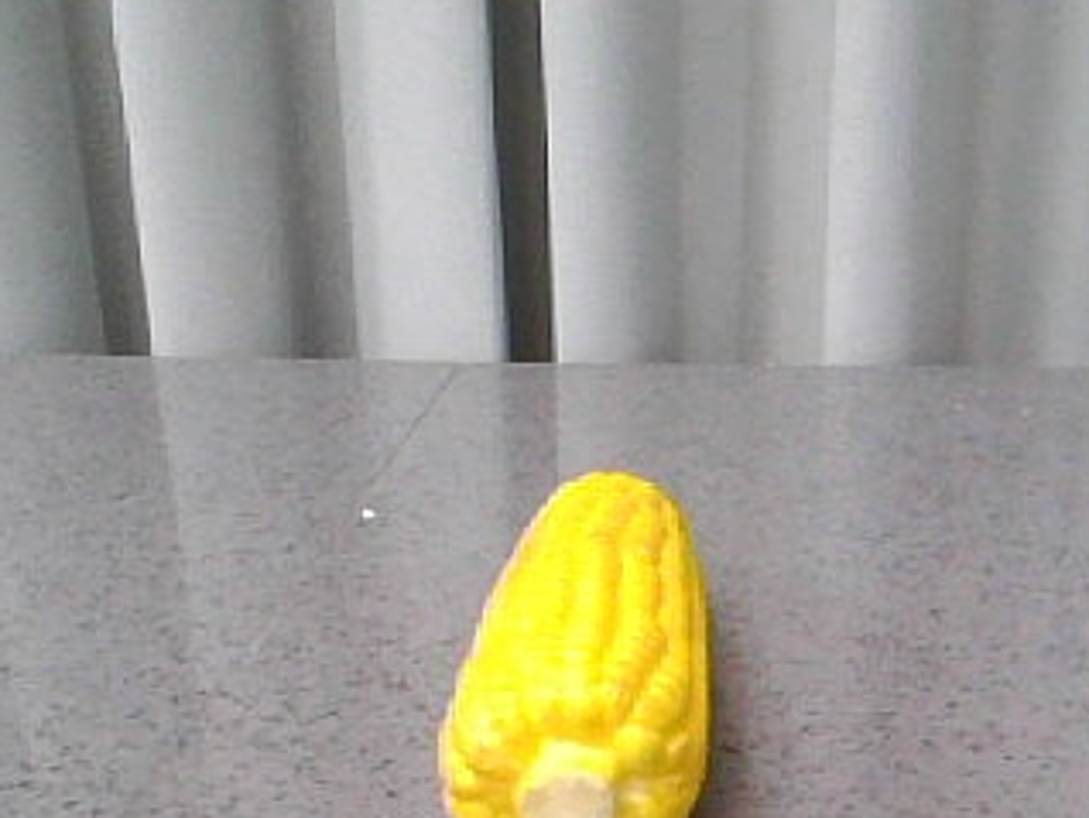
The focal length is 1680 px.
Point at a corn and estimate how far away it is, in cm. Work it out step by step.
Position in the image: (587, 675)
Edge pixels: (457, 679), (714, 679)
Span in pixels = 714 - 457 = 257 px
Actual span: about 4.9 cm
Depth = focal length * actual span / span in pixels = 1680 * 4.9 / 257 = 32.0 cm
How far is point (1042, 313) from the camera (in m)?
0.698
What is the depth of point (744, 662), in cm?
41.8
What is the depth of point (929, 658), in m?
0.419
